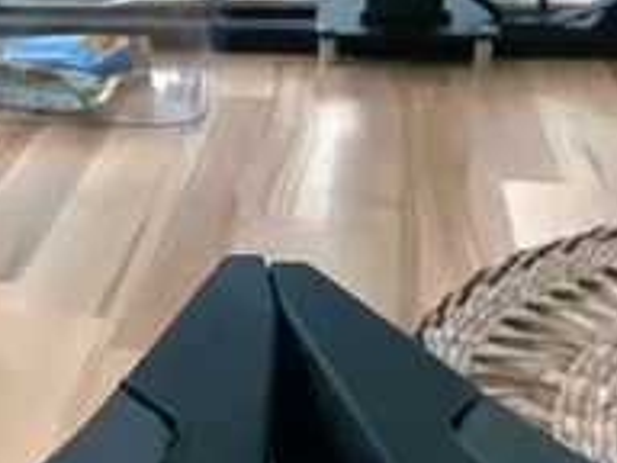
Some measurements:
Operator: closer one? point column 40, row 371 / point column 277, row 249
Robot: That's point column 40, row 371.
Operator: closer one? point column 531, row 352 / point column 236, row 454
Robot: That's point column 236, row 454.
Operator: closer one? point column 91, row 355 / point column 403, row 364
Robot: That's point column 403, row 364.
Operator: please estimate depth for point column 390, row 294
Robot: The camera is 46.6 cm from point column 390, row 294.
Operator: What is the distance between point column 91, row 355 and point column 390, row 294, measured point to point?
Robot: I get 13.3 cm.
